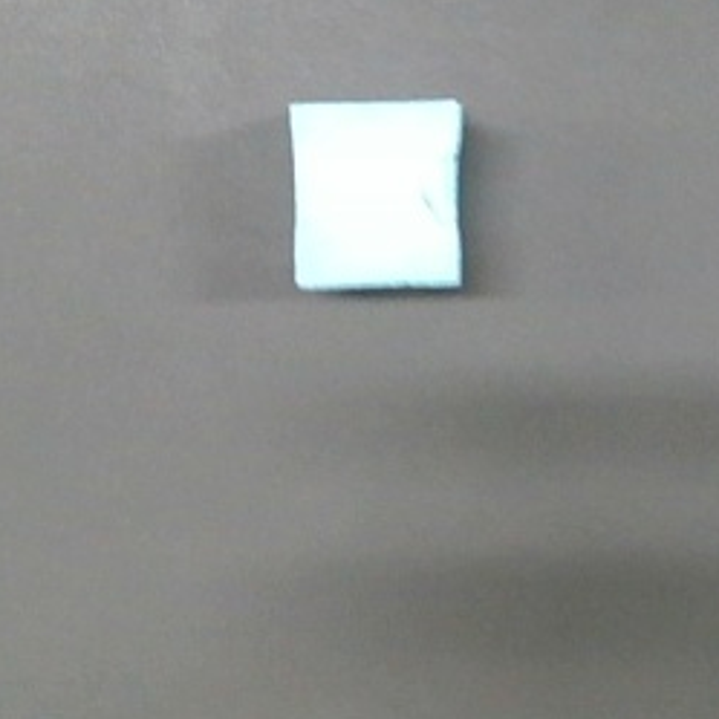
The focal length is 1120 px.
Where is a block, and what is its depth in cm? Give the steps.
Location: (371, 163)
Edge pixels: (375, 101), (379, 285)
Apparent size = sqrt((379 - 375)^2 + (285 - 101)^2) = 184 px
Actual size: about 6.2 cm
Depth = focal length * actual size / apparent size = 1120 * 6.2 / 184 = 37.7 cm
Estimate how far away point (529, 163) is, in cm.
43.7
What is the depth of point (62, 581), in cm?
47.8
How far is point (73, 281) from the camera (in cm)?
44.8
